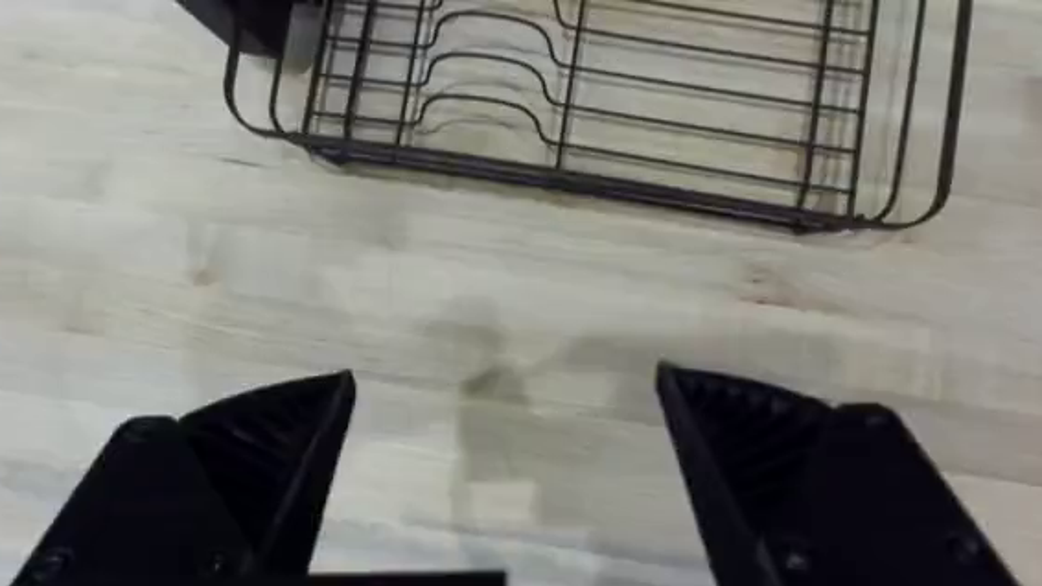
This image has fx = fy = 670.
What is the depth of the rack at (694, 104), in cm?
41.8
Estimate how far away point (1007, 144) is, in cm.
45.5
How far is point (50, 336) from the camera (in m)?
0.47
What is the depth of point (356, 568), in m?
0.45
